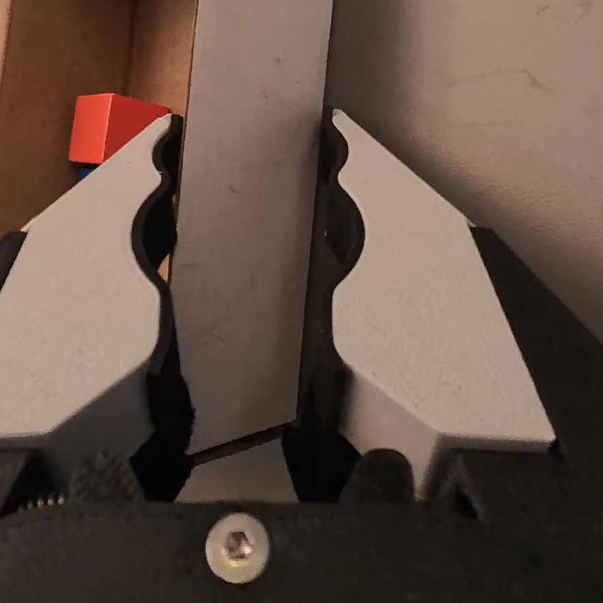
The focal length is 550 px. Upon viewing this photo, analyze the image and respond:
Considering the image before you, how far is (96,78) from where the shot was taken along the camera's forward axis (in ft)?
0.645

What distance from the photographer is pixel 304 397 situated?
164 mm

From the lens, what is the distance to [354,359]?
0.251ft

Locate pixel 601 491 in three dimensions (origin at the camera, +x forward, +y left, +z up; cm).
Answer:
(6.7, -3.1, -1.8)

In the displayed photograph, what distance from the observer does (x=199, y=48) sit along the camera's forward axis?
10.9cm

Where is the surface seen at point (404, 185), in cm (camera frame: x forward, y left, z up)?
(10.3, -1.9, 2.3)

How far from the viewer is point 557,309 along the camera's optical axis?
84 mm

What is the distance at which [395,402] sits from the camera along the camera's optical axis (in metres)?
0.072

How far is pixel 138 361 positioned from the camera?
0.074 metres

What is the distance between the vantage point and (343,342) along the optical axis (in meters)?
0.078

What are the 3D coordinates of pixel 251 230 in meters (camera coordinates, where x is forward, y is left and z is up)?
(0.134, 0.012, 0.019)

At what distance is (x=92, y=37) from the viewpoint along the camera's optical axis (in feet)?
0.626
